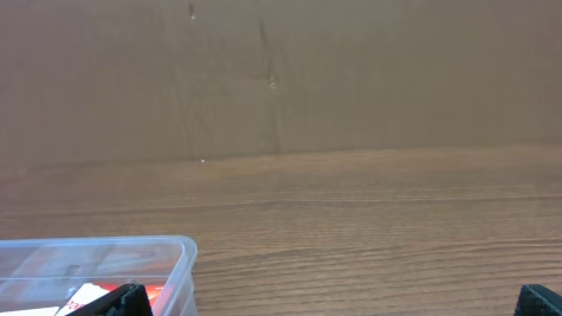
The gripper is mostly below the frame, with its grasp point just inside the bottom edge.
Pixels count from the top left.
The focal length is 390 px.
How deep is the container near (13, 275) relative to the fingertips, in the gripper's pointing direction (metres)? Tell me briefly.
I'd say 0.161 m.

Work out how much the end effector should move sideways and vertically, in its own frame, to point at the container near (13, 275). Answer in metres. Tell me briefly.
Shift 0.246 m to the left and 0.130 m down.

